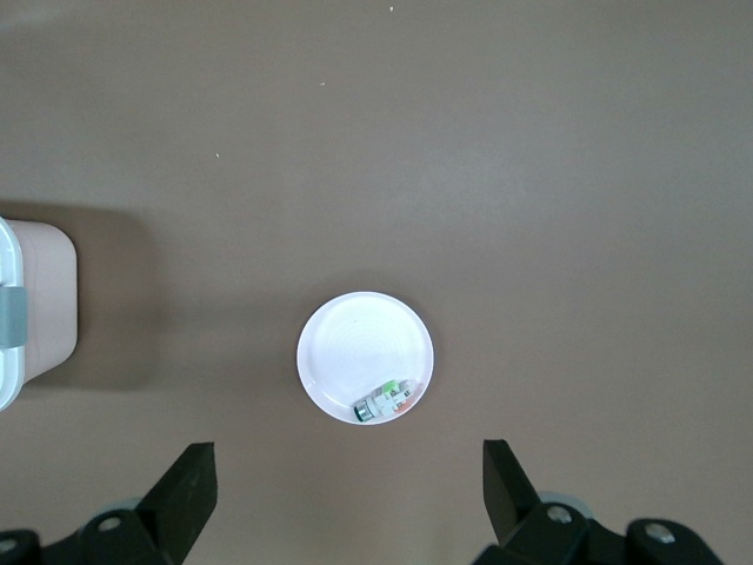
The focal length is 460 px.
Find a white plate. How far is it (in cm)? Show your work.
Position in the image: (365, 340)
Endpoints: (298, 358), (432, 358)
Span in the image = 432 - 298 = 134 px
Real span: about 18.3 cm
Distance = focal length * real span / span in the image = 460 * 18.3 / 134 = 62.8 cm
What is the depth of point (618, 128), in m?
0.593
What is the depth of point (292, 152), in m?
0.603
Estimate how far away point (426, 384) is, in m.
0.621
